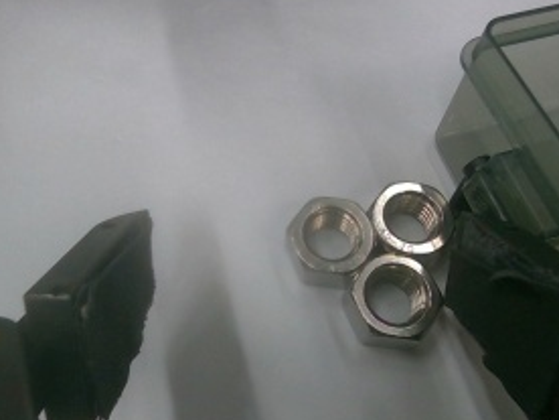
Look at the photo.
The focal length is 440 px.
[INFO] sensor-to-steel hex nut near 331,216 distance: 11.9 cm
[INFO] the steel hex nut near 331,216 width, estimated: 2.1 cm
